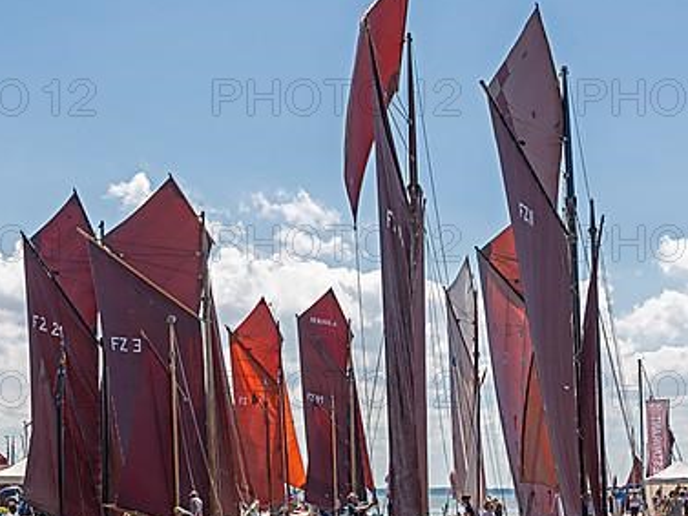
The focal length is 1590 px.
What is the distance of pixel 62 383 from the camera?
4346 centimetres

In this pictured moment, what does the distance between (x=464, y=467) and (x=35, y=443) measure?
11.8m

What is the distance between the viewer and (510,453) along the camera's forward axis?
35.1 meters

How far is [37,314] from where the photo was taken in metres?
44.4

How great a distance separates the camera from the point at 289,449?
69.2m

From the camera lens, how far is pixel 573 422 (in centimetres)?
2892

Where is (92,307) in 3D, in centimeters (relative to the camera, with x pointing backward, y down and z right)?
(-4672, 144, -736)

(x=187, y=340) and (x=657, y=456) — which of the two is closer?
(x=187, y=340)

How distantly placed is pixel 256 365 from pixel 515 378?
32.5 m

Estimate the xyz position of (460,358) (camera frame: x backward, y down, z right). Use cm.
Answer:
(-4490, 284, 331)

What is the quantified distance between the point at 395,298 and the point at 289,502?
44.7m

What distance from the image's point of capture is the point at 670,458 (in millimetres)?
68374

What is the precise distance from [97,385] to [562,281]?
18802mm

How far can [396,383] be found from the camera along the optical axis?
91.7ft

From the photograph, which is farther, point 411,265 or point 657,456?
point 657,456

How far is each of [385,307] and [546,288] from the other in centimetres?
333

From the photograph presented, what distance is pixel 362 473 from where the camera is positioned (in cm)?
6850

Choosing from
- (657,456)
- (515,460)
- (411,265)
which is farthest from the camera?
(657,456)

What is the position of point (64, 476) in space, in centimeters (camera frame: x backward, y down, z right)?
(-4353, 598, -762)

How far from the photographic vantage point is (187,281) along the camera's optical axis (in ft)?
150

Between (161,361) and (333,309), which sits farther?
(333,309)

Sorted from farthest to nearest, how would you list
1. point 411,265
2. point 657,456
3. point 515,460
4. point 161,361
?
point 657,456 > point 161,361 > point 515,460 > point 411,265

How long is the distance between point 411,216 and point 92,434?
18.9 meters
